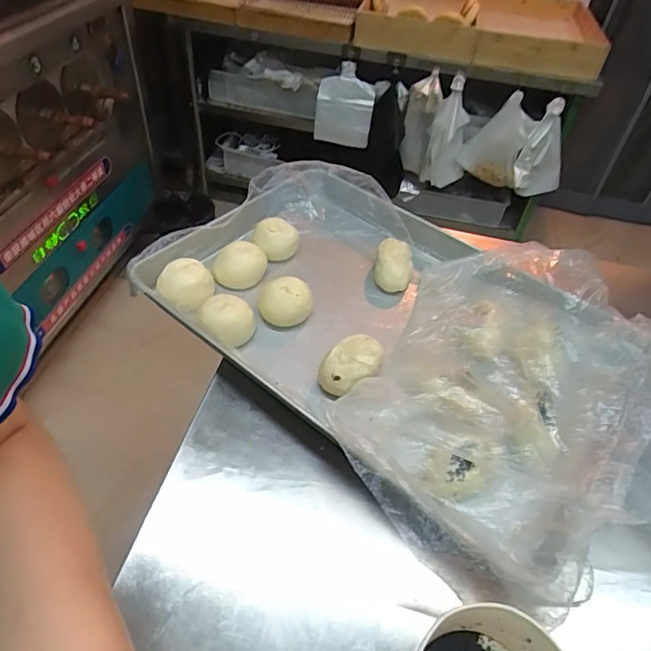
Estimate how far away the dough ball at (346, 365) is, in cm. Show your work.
Edge pixels: (319, 385), (379, 342)
Real size ≈ 9.0 cm
Size in the image = √((379 − 319)² + (385 − 342)²) = 74 px
Focal length ≈ 490 px
Distance from the camera = focal length × real size / size in the image = 490 × 9.0 / 74 = 59.6 cm
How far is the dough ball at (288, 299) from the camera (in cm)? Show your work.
Edge pixels: (258, 302), (312, 302)
Real size ≈ 7.5 cm
Size in the image = 312 − 258 = 54 px
Distance from the camera = focal length × real size / size in the image = 490 × 7.5 / 54 = 68.1 cm
